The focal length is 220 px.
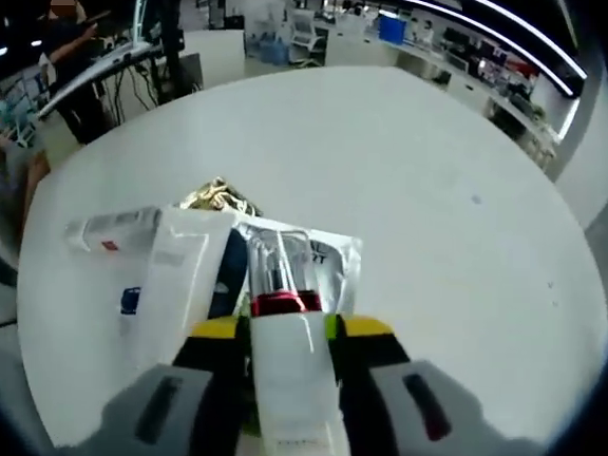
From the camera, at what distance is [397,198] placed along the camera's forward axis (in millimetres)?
210

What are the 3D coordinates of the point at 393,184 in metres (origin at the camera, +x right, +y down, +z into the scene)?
(0.097, -0.046, 0.222)

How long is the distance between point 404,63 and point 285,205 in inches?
112.69

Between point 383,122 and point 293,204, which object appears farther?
point 383,122

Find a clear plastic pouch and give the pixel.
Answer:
[320, 255]

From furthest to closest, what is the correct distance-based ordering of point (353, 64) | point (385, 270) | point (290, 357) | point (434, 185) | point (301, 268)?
1. point (353, 64)
2. point (434, 185)
3. point (385, 270)
4. point (301, 268)
5. point (290, 357)

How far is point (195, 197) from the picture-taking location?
187mm

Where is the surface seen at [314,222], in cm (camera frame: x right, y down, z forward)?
(0.8, -0.5, 18.5)

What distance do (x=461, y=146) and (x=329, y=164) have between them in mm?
287

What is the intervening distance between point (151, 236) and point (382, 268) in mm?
183

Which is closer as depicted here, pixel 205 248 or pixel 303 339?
pixel 303 339

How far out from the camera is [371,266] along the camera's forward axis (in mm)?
166

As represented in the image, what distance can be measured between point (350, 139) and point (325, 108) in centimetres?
9.6

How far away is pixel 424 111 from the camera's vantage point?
1.237ft

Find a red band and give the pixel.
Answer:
(287,303)

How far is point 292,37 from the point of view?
2.324 m

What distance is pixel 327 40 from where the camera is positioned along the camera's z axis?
207.2 cm

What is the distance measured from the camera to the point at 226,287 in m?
0.142

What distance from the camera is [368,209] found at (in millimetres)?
199
